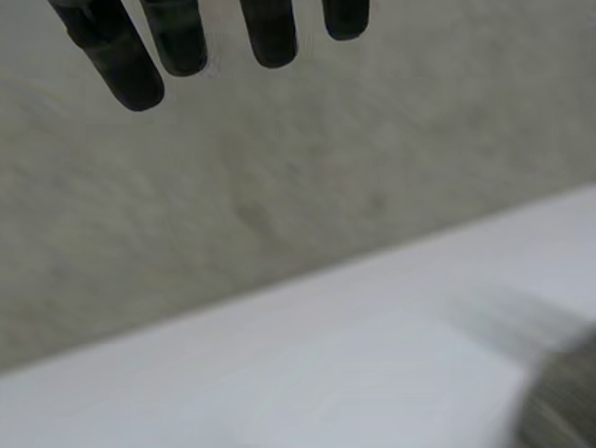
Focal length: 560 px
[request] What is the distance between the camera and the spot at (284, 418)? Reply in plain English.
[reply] From the viewpoint of this photo, the spot at (284, 418) is 475 millimeters away.
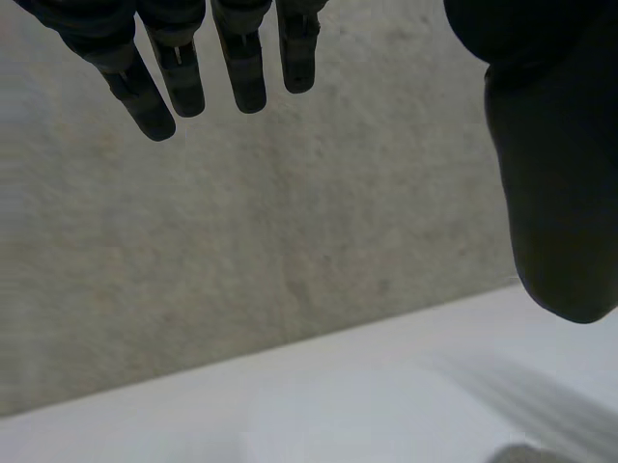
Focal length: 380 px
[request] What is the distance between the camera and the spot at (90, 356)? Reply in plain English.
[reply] From the viewpoint of this photo, the spot at (90, 356) is 630 millimeters away.
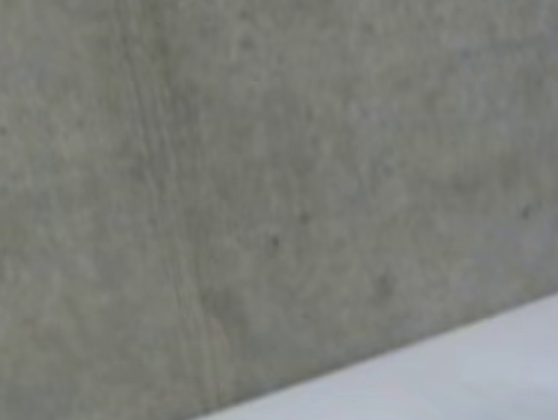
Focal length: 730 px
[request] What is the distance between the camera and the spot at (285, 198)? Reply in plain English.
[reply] From the viewpoint of this photo, the spot at (285, 198) is 743 millimeters away.
